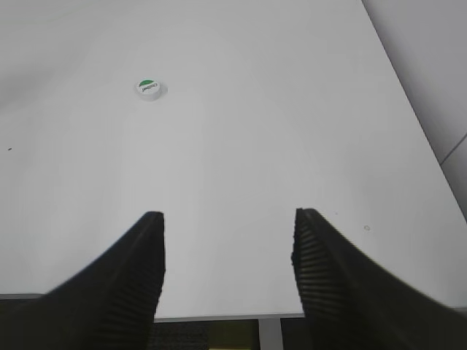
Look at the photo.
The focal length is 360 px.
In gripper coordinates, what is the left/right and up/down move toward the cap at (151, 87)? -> 9.9 cm left, then 3.3 cm down
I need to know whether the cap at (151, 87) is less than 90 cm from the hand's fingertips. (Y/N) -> Y
